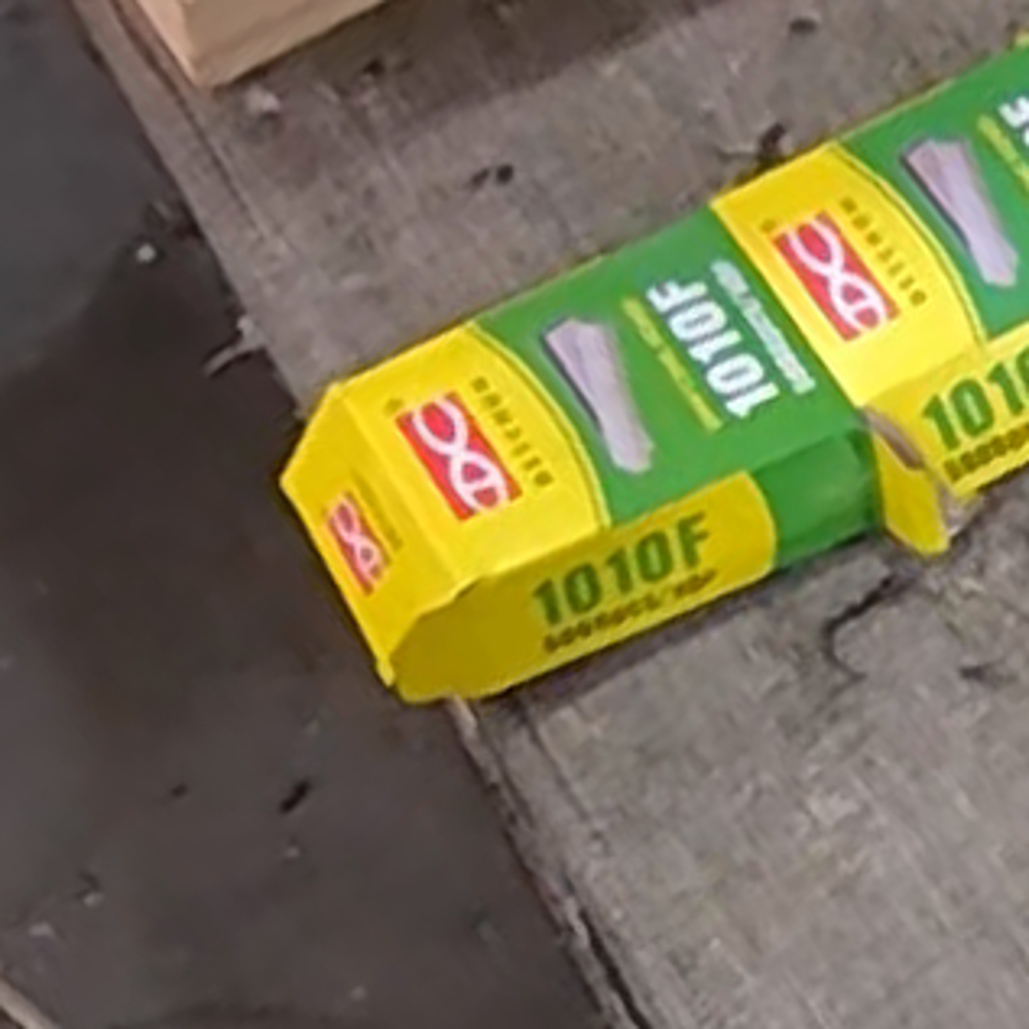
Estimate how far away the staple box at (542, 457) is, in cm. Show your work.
Edge pixels: (334, 584), (814, 356)
Actual size ≈ 13.2 cm
Apparent size = √((814 − 334)² + (584 − 356)²) = 531 px
Focal length ≈ 2080 px
Depth = focal length × actual size ÷ apparent size = 2080 × 13.2 ÷ 531 = 51.7 cm
